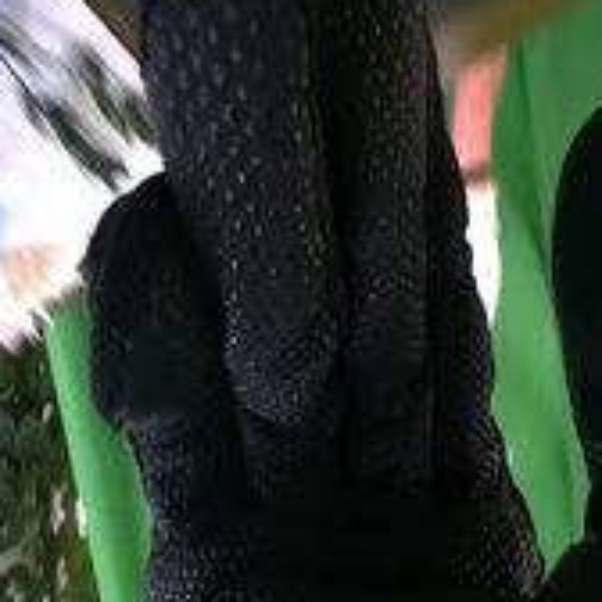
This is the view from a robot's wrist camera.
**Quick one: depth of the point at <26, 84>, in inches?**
8.0

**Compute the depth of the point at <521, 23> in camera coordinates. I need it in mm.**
366

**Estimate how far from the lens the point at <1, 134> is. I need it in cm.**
22.5

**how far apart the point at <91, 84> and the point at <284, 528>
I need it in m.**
0.189

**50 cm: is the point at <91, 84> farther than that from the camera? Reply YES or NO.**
NO

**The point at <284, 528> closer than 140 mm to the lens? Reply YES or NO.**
YES

